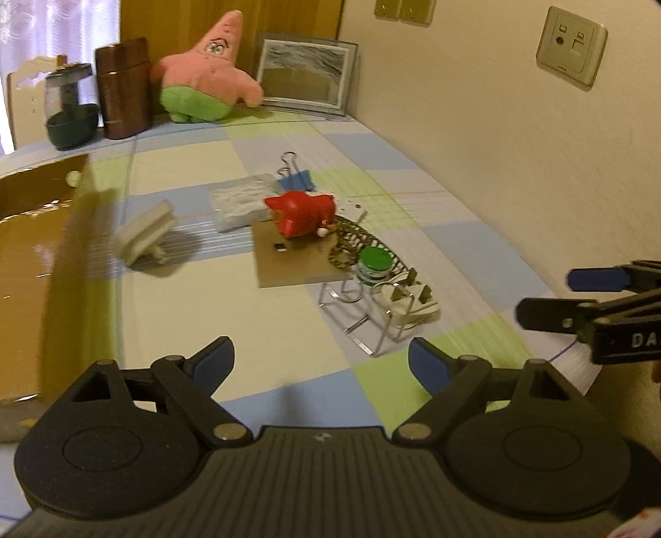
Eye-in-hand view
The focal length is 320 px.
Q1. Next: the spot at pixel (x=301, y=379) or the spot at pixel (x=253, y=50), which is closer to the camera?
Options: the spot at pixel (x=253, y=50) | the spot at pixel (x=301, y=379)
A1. the spot at pixel (x=301, y=379)

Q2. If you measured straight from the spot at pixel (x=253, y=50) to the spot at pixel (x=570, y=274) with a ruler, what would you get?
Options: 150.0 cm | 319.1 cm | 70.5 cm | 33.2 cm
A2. 70.5 cm

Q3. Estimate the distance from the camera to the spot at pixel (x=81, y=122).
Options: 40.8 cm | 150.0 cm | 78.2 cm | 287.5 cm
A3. 40.8 cm

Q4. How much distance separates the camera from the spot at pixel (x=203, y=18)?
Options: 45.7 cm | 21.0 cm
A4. 45.7 cm

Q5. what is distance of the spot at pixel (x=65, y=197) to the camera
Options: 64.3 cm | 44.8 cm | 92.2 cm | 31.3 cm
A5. 31.3 cm

